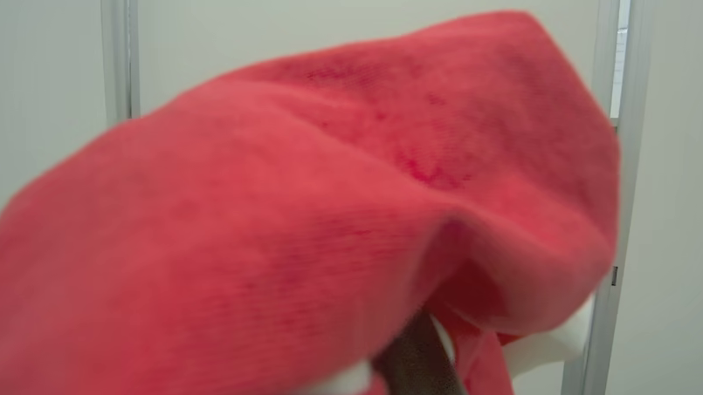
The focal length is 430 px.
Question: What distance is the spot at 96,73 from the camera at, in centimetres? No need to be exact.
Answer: 79 centimetres

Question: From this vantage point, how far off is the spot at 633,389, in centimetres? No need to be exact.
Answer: 74 centimetres

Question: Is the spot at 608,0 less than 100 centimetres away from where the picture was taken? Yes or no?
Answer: yes

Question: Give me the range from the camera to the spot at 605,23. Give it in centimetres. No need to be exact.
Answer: 72 centimetres

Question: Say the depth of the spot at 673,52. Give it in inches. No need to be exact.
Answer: 27 inches

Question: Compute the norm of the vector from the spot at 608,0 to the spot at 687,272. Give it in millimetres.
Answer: 477 millimetres

